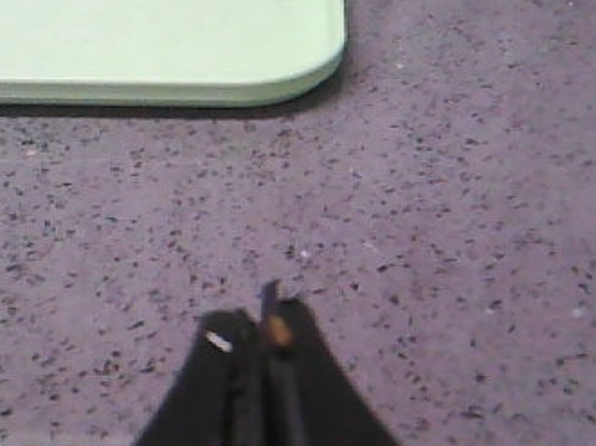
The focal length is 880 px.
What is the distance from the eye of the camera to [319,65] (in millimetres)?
280

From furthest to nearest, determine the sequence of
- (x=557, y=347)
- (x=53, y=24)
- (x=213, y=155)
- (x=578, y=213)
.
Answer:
(x=53, y=24) → (x=213, y=155) → (x=578, y=213) → (x=557, y=347)

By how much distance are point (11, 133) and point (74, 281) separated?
0.076 m

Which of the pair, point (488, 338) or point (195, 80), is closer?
point (488, 338)

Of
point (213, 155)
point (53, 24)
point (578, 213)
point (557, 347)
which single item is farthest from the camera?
point (53, 24)

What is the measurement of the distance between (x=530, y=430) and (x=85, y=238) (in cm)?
11.9

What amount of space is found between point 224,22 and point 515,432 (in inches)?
7.92

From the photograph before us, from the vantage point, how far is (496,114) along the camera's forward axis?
0.932ft

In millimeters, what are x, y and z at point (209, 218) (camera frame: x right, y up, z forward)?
(-24, 1, 241)

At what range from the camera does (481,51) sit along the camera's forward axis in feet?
1.046

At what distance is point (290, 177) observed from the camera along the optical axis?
0.256 meters

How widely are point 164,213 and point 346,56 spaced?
10.7 centimetres

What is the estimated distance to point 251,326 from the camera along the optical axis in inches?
4.24

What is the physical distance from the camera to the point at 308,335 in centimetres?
10.4

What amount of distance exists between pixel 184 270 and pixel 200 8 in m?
0.154

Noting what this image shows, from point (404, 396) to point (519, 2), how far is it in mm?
210

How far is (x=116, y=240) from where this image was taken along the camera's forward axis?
0.234 meters

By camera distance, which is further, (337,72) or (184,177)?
(337,72)

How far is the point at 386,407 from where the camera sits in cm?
19.2

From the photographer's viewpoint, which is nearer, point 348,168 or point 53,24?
point 348,168

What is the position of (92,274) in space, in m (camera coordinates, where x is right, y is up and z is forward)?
(-0.052, -0.013, 0.223)

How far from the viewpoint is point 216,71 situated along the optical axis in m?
0.302

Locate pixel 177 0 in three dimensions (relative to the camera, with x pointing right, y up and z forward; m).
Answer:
(-0.048, 0.089, 0.348)
